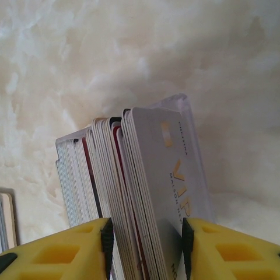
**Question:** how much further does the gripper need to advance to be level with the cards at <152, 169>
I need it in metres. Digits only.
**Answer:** 0.018

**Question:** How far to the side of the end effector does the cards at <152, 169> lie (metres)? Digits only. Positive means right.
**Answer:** 0.002

